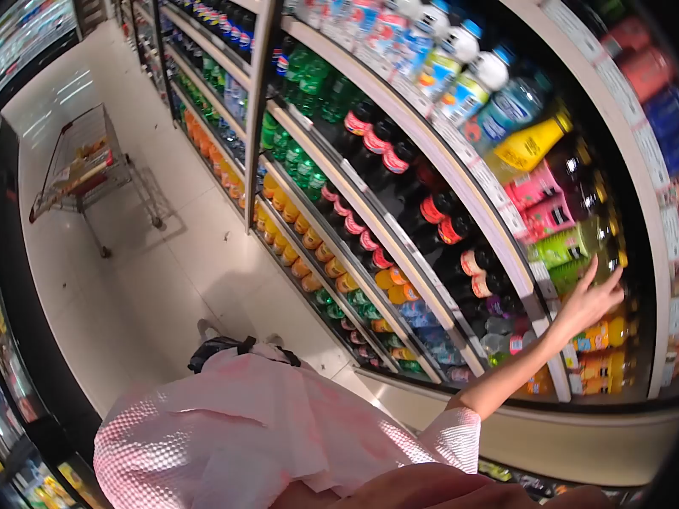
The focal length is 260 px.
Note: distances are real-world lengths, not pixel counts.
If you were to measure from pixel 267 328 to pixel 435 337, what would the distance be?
1.164 m

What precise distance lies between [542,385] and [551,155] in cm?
66.3

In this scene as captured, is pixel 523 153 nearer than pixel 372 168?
Yes

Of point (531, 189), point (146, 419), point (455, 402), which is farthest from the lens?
point (455, 402)

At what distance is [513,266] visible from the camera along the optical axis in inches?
16.32

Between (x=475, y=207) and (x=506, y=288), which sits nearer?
(x=475, y=207)

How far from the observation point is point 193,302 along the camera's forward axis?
1.531 meters

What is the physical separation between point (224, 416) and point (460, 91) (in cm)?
54.9

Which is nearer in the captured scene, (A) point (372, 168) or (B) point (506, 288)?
(B) point (506, 288)

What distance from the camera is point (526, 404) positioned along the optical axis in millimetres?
556

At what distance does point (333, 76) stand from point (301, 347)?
159.1cm

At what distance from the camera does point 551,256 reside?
0.362 m

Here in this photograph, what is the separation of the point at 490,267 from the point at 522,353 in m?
0.237

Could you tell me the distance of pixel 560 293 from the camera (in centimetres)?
37.2

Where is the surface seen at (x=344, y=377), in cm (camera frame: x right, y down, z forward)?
(4.7, 95.3, 187.5)

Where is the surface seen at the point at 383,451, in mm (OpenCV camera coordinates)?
(56, 235, 244)

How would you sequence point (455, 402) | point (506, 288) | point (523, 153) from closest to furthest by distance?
point (523, 153) → point (455, 402) → point (506, 288)

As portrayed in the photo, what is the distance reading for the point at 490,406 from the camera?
369 millimetres

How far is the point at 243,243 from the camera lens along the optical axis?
5.781 feet

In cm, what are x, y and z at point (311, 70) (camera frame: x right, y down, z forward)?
(-6.6, -47.8, 55.4)

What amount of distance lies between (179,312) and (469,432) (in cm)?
168.7

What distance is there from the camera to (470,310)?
0.666m

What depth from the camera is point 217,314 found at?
5.192 ft
